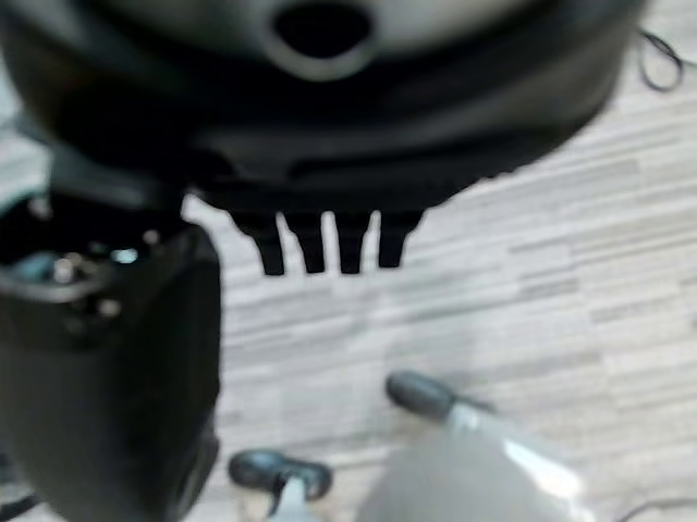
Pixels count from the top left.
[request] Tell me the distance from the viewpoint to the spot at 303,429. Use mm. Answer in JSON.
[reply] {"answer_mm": 577}
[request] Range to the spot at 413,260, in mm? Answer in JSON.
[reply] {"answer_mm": 585}
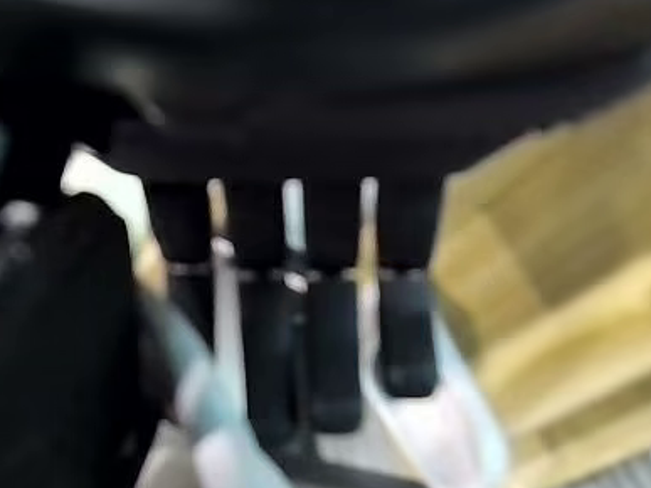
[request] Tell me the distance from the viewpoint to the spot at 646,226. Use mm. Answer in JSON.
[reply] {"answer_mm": 384}
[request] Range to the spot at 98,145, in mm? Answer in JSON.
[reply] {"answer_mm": 67}
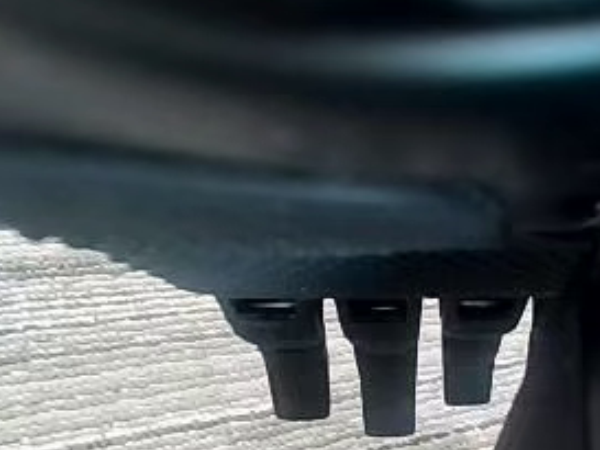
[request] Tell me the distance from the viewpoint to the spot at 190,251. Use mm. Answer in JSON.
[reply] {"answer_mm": 77}
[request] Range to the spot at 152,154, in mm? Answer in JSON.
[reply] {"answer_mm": 62}
